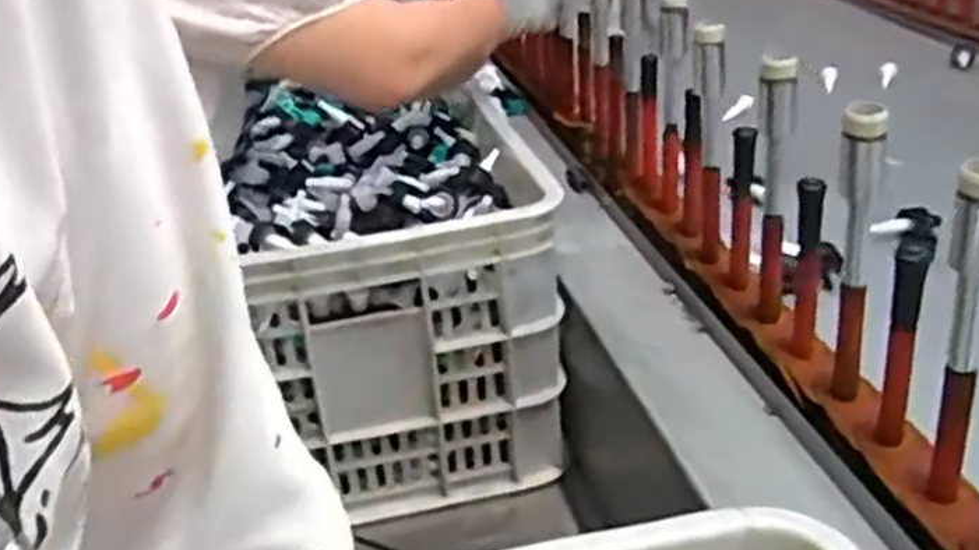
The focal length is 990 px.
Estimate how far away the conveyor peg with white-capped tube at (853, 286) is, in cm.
65.0
